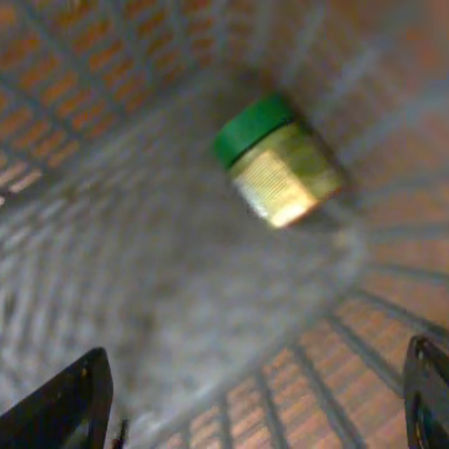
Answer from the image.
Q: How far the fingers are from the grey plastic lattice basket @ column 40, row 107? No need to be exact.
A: Around 23 cm, I'd say.
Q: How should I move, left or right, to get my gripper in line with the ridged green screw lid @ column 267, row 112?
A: Looks like right.
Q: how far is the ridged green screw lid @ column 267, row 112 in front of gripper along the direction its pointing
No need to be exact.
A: 22 cm forward.
